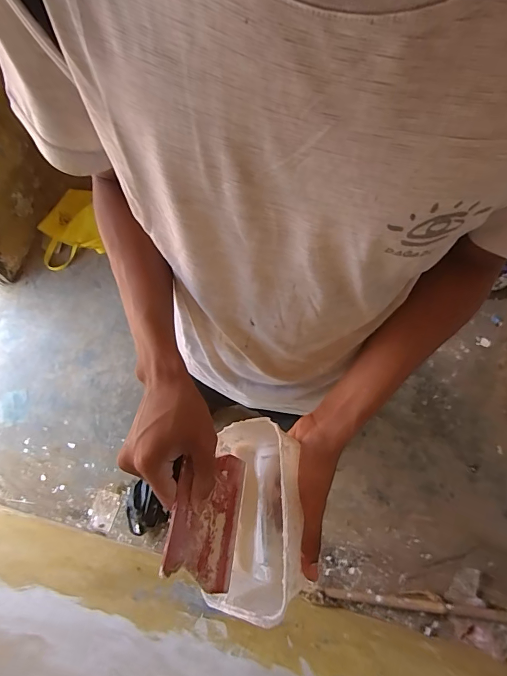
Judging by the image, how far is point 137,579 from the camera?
0.953 metres

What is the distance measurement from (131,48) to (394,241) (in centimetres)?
18.5

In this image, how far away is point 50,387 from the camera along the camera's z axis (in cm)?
144.7

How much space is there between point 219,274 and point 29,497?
1351 mm

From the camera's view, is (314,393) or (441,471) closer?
(314,393)

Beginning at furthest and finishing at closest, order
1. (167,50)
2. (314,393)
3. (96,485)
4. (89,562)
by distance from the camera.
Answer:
(96,485) → (89,562) → (314,393) → (167,50)

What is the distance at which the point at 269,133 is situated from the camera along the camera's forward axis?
204 millimetres

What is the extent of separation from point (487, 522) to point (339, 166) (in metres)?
1.518

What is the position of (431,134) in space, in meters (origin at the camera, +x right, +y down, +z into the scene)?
(0.087, -0.099, 0.184)

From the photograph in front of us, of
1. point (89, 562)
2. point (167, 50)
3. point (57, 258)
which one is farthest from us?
point (57, 258)

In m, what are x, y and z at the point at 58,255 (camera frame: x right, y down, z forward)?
(-0.832, -0.352, 1.606)

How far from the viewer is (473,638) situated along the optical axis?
113.1 centimetres

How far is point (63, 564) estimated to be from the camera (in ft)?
3.134

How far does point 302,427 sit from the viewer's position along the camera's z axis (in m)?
0.410

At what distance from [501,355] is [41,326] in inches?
70.76

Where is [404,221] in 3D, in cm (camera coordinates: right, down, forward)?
(9.3, -7.2, 23.2)

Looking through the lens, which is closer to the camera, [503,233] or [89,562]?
[503,233]

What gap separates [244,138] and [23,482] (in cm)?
146.2

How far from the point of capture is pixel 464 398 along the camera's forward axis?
1398mm

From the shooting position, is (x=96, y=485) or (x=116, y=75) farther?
(x=96, y=485)

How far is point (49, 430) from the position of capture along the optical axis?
1.369m

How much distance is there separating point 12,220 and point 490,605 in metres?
2.159

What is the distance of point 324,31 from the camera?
155 mm
